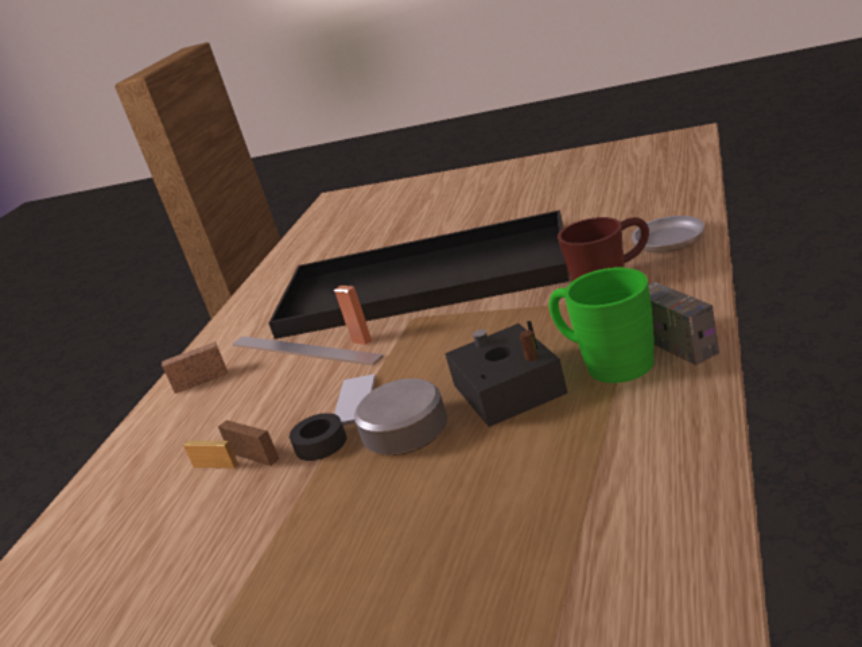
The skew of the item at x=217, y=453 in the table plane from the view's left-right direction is 21°.
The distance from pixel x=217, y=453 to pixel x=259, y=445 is 2 in.
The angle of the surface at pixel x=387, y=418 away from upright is 88°.
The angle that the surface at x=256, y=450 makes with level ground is 89°.
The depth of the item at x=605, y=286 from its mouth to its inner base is 3 in.
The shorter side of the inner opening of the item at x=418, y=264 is 6 in.
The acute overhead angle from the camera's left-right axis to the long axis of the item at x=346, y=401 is 86°.
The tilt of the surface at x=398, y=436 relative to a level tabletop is 89°.
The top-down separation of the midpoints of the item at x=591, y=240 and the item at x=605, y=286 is 7 in.
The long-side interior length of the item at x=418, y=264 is 14 in.
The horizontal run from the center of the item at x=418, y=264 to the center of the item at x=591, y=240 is 10 in.
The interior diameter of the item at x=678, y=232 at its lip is 3 in.
